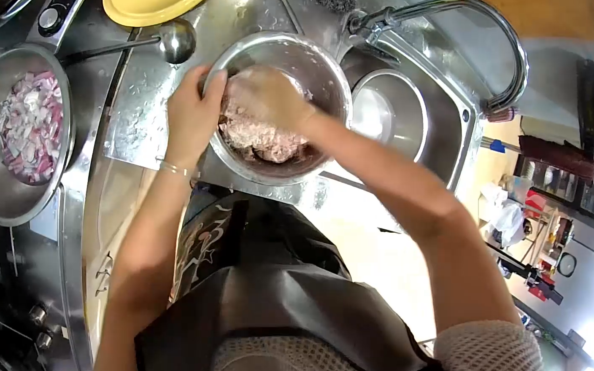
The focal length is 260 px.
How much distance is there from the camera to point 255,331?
0.126 metres

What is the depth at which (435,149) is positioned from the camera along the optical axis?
762 mm

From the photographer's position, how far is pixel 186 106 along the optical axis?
26.5 centimetres

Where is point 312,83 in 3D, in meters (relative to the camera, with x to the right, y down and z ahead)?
(0.028, -0.168, 0.407)

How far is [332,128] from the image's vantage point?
0.305 meters

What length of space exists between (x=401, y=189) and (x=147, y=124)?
1.179 ft

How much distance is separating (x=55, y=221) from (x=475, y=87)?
103.5cm

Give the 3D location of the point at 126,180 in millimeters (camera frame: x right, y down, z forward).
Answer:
(-444, -18, 573)

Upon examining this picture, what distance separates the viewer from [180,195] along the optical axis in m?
0.275

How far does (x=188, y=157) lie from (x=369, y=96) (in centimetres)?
53.9

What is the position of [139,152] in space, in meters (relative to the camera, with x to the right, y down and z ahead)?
(-0.240, -0.054, 0.344)

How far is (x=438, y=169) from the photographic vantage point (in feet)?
2.622

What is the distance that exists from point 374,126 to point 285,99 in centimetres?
44.1

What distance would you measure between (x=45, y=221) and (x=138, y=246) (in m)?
0.261

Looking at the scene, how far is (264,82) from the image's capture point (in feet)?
0.974

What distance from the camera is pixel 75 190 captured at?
11.98 inches

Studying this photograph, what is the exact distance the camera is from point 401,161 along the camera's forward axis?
0.280 m
